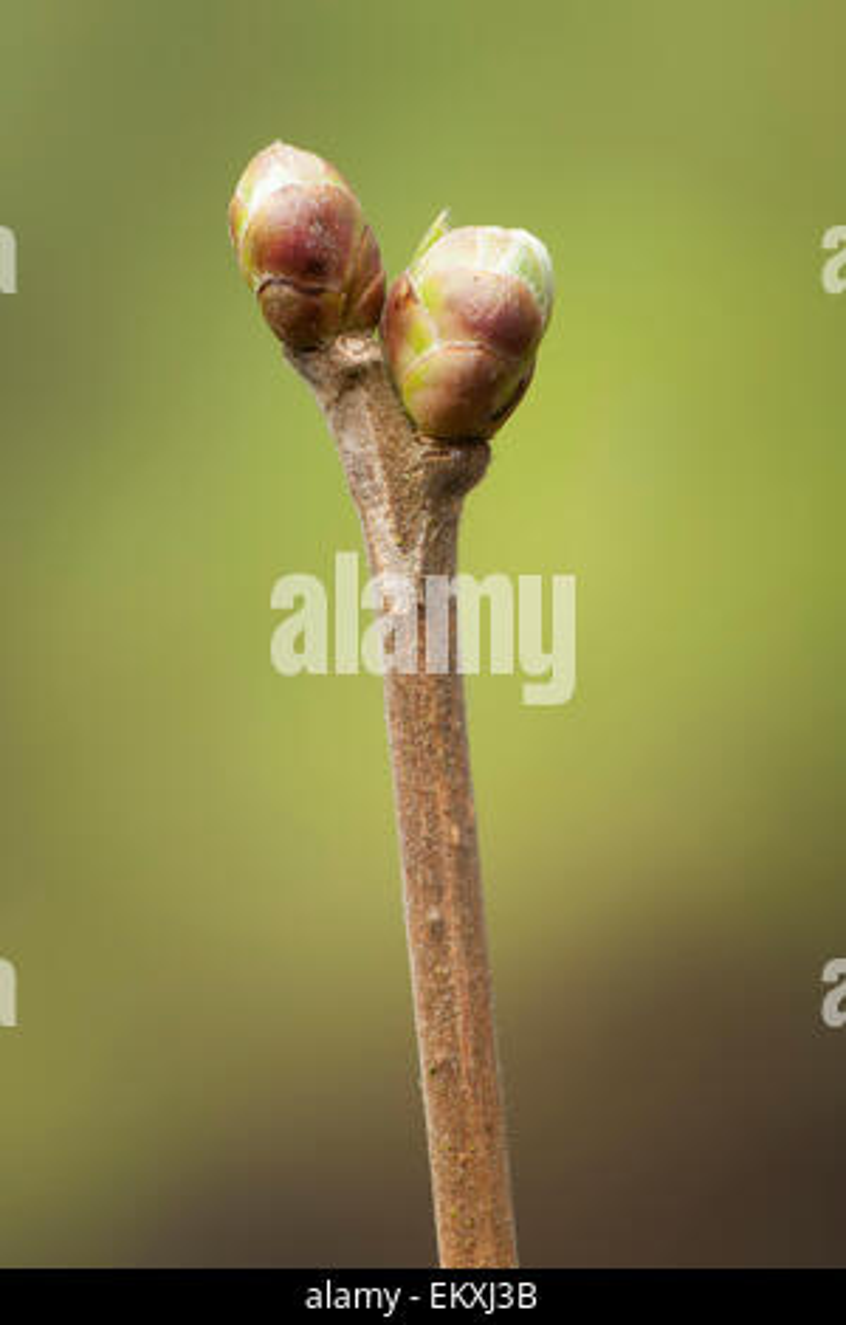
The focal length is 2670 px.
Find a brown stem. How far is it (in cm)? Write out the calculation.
Position in the image: (427, 793)
Endpoints: (376, 345), (477, 1267)
Apparent span = √((477 − 376)² + (1267 − 345)²) = 928 px
True span ≈ 4.6 cm
Depth = focal length × true span ÷ apparent span = 2670 × 4.6 ÷ 928 = 13.2 cm
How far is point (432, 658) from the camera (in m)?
0.13
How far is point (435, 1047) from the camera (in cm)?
13.2
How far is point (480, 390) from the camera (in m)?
0.14
